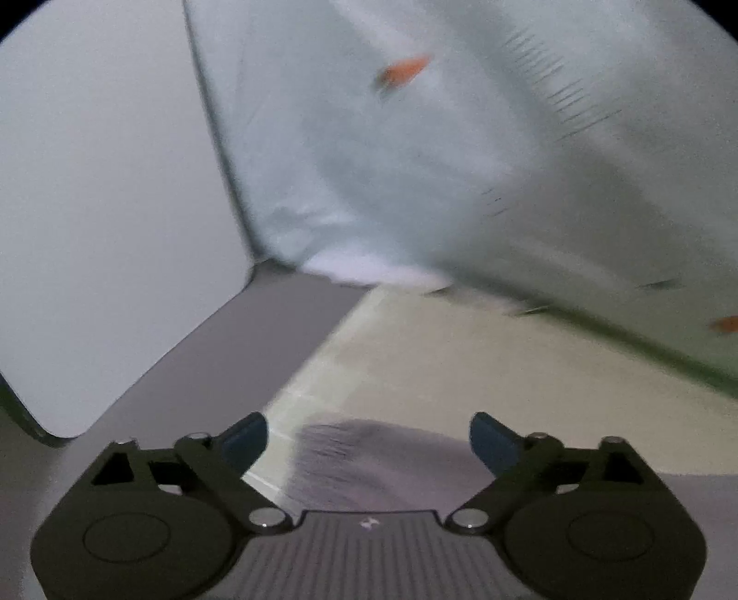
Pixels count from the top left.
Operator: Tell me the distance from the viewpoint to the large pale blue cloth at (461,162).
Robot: 33.8 centimeters or so.
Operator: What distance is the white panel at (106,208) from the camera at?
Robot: It's 28.4 centimeters away.
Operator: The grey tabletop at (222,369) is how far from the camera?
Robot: Roughly 36.8 centimeters from the viewpoint.
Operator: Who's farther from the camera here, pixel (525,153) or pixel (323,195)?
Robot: Pixel (323,195) lies farther out.
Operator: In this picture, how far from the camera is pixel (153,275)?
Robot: About 36.5 centimeters.
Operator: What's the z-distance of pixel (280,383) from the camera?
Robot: Pixel (280,383) sits about 34.8 centimeters away.
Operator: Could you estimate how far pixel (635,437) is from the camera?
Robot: I'd estimate 26.0 centimeters.
